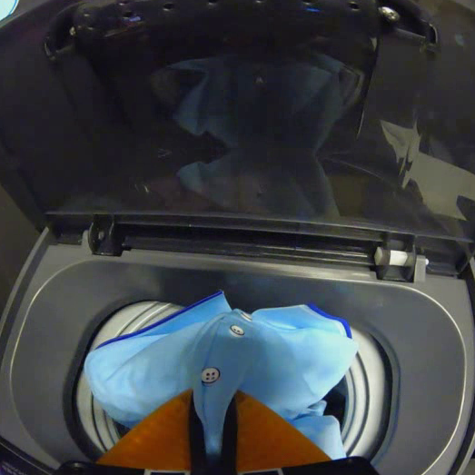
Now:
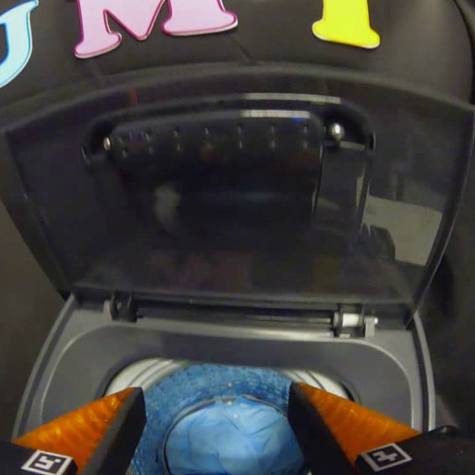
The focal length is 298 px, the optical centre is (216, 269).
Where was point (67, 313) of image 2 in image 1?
[39, 251]
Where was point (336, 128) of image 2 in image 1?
[387, 10]
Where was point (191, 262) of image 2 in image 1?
[189, 172]
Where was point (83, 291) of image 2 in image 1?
[58, 221]
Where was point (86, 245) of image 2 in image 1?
[56, 162]
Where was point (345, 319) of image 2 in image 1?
[392, 255]
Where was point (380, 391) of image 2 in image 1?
[425, 354]
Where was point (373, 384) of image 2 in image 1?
[418, 344]
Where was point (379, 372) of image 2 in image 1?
[426, 329]
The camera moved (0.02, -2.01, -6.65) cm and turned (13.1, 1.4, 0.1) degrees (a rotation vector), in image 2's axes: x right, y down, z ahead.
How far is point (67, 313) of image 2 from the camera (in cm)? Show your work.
Same point in image 1: (39, 251)
Lens distortion: too large to triangulate
Depth by eye ≈ 29.5 cm
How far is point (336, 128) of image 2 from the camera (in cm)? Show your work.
Same point in image 1: (387, 10)
Lens distortion: too large to triangulate
Depth by eye ≈ 15.4 cm
